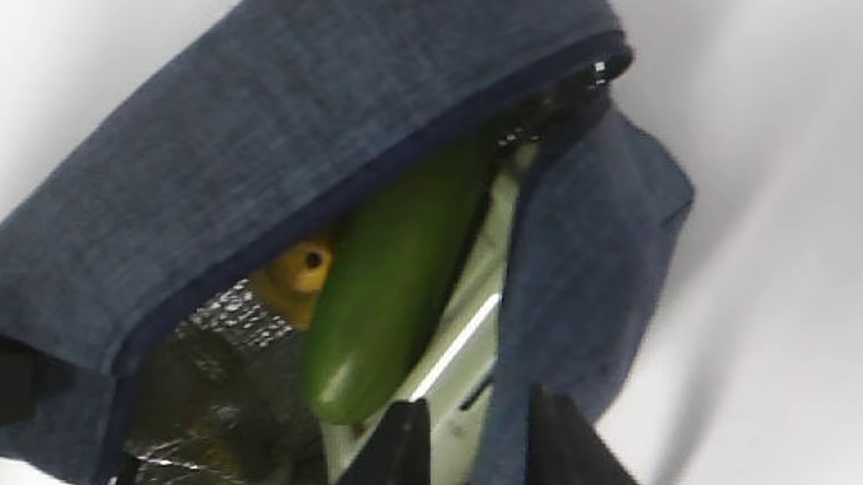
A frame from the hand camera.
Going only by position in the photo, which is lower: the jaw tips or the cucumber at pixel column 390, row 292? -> In the photo, the jaw tips appear lower than the cucumber at pixel column 390, row 292.
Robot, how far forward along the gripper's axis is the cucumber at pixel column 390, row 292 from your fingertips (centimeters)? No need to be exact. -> About 13 cm, forward only.
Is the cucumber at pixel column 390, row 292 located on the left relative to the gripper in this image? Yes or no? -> yes
